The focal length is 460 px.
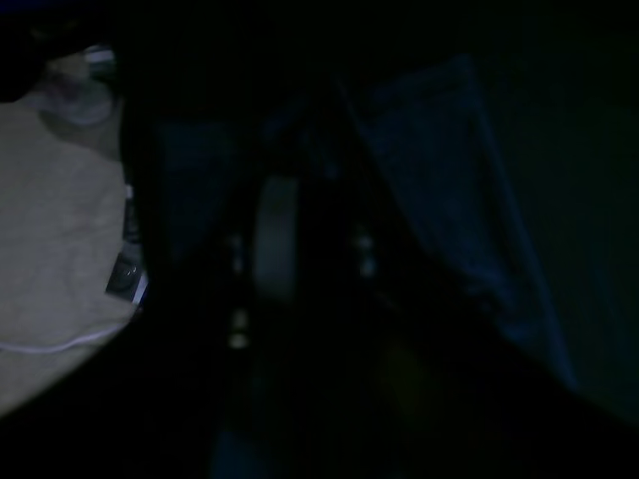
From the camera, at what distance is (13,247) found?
40.75 inches

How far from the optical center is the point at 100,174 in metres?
1.05

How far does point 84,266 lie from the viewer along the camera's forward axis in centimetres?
103.0

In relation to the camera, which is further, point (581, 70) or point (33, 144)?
point (33, 144)

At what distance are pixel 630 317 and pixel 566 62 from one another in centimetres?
14.6

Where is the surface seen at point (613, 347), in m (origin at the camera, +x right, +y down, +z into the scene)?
(0.156, 0.058, 0.248)

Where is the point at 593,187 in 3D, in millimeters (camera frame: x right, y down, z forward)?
(151, -28, 260)

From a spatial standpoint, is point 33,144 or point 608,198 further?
point 33,144

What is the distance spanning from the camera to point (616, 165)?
0.857 feet

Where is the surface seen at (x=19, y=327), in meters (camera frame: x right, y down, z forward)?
(-0.673, 0.198, 1.016)

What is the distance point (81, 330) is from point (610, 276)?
3.423 feet

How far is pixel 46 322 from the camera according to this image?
101.7 centimetres

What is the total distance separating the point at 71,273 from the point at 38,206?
175 millimetres

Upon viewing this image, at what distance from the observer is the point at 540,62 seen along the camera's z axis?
270mm

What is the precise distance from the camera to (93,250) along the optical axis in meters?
1.03

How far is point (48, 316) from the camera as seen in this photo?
101.8 cm

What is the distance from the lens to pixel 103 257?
1.03 m

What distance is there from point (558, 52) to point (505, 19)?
1.42 inches

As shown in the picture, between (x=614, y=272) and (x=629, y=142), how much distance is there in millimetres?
74

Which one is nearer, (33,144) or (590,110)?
(590,110)

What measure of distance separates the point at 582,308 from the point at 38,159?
115.1cm
